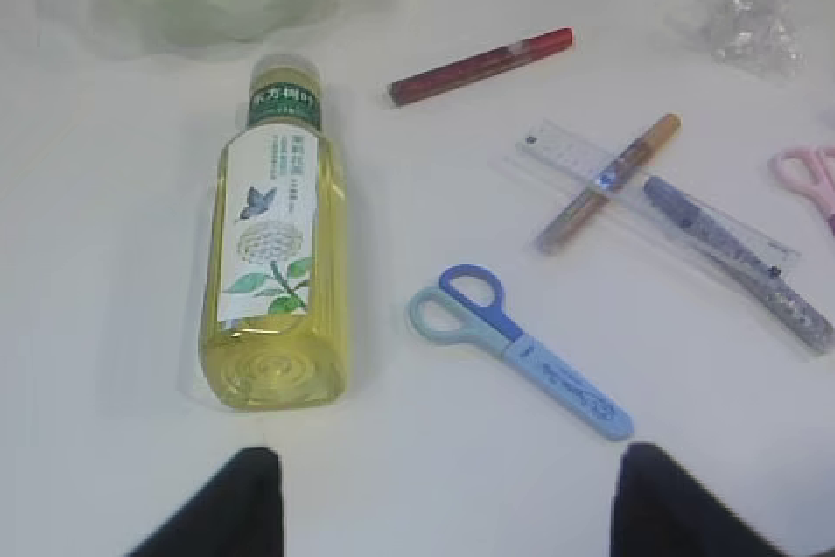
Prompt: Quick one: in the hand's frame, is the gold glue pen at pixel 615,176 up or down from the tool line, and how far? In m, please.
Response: Down by 0.047 meters

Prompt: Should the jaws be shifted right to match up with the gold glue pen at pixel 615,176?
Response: Yes

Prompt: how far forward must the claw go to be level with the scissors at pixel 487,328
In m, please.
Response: 0.282 meters

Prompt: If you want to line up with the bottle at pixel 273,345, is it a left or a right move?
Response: Left

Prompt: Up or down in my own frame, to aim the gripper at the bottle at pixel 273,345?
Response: Down

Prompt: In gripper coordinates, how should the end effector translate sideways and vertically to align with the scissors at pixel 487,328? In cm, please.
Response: Right by 2.3 centimeters, down by 10.1 centimeters

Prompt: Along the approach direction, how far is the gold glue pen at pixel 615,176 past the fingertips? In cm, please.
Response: 37.2 centimeters

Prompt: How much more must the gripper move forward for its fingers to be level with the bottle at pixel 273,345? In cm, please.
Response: 22.0 centimeters

